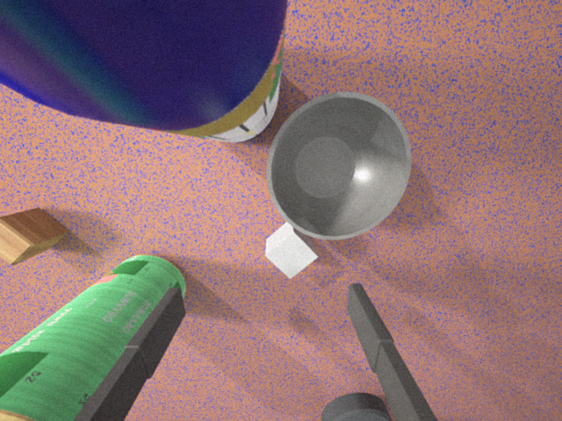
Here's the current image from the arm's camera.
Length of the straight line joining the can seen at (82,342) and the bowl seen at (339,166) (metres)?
About 0.198m apart.
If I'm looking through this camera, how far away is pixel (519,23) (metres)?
Estimated at 0.145m.
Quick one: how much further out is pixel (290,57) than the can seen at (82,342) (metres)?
Close to 0.040m.
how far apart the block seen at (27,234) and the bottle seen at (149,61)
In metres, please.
Straight line: 0.217m.
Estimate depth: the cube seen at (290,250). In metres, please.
Estimated at 0.158m.
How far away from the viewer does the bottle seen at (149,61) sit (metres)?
It's about 0.029m away.
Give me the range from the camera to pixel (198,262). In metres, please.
It's 0.192m away.
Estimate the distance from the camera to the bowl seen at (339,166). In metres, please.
That's 0.166m.
